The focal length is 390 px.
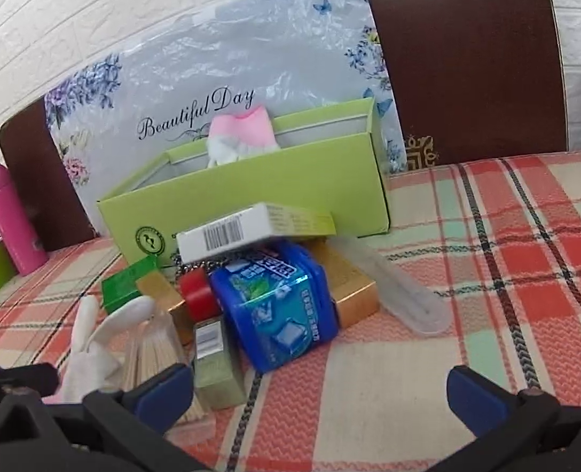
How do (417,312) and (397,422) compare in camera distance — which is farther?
(417,312)

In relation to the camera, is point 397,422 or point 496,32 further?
point 496,32

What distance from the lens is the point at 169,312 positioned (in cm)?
26.4

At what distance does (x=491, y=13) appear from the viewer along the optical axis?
35.0cm

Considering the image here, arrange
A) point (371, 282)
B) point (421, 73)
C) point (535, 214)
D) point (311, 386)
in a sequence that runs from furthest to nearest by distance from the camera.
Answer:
point (421, 73), point (535, 214), point (371, 282), point (311, 386)

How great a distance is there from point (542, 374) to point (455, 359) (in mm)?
50

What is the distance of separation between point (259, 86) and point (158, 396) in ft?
1.350

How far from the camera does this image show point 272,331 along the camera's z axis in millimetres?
219

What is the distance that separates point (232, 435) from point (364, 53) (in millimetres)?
393

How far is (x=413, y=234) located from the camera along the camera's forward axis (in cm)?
31.8

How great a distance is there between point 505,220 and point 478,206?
3.6 centimetres

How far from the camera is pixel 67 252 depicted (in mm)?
582

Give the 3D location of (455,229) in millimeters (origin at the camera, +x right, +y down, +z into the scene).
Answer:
(135, -7, 308)

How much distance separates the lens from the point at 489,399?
0.289ft

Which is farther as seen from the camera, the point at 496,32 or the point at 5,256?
the point at 5,256

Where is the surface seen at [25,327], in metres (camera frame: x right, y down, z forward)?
(-0.315, 0.099, 0.384)

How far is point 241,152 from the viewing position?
1.360ft

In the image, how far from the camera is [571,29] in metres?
0.344

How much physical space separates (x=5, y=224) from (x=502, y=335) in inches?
27.82

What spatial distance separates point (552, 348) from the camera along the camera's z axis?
0.176 m

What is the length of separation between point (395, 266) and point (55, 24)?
0.595 m

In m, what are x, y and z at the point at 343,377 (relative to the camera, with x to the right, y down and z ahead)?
(0.029, 0.078, 0.210)

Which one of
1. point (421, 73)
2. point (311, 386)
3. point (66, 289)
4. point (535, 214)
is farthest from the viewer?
point (66, 289)
